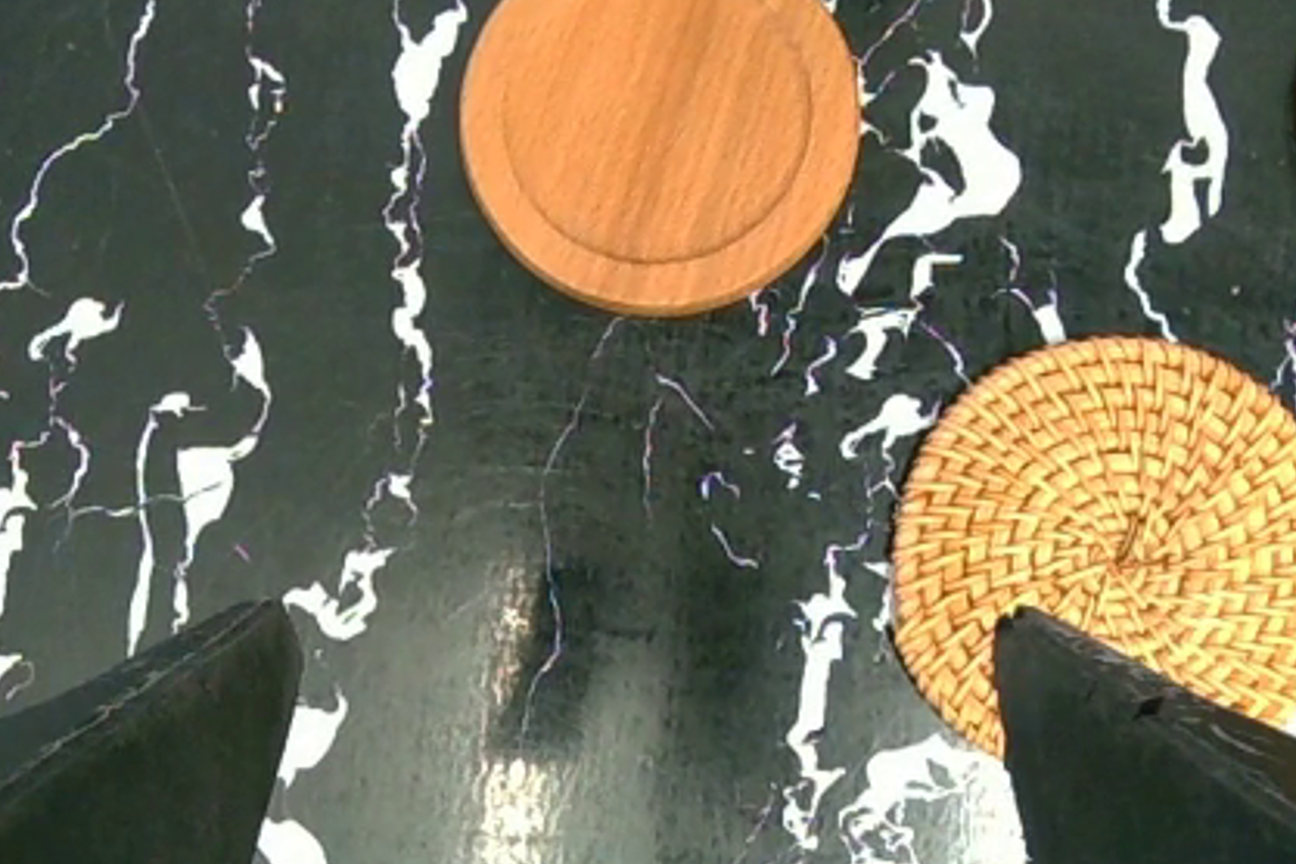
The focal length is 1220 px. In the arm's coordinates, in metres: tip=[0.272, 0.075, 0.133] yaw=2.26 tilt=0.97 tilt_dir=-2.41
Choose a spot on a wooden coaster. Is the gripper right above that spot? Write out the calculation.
Wooden coaster: at (663, 88)
Where the gripper would land: (672, 622)
Offset right in the image ~ -0.004 m
Offset up in the image ~ 0.120 m
Image right, in the arm's axes = (cos(yaw), sin(yaw)) = (cos(2.26), sin(2.26)) = (-0.636, 0.772)
Image up, in the arm's axes = (-sin(yaw), cos(yaw)) = (-0.772, -0.636)
Move = offset right * image right + offset up * image up = -0.004 * (-0.636, 0.772) + 0.120 * (-0.772, -0.636) = (-0.090, -0.079) m
New position = tip + move = (0.272, 0.075) + (-0.090, -0.079) = (0.182, -0.004) m
Length of the move = sqrt((-0.090)**2 + (-0.079)**2) = 0.120 m
Lined up (within 0.02 m)? 0.120 >= 0.02, so no
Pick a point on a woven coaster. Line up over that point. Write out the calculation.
Woven coaster: at (1126, 486)
Where the gripper would land: (672, 622)
Offset right in the image ~ 0.098 m
Offset up in the image ~ 0.031 m
Image right, in the arm's axes = (cos(yaw), sin(yaw)) = (cos(2.26), sin(2.26)) = (-0.636, 0.772)
Image up, in the arm's axes = (-sin(yaw), cos(yaw)) = (-0.772, -0.636)
Move = offset right * image right + offset up * image up = 0.098 * (-0.636, 0.772) + 0.031 * (-0.772, -0.636) = (-0.086, 0.056) m
New position = tip + move = (0.272, 0.075) + (-0.086, 0.056) = (0.186, 0.131) m
Length of the move = sqrt((-0.086)**2 + 0.056**2) = 0.103 m
Lined up to begin with (within 0.02 m)? 0.103 >= 0.02, so no
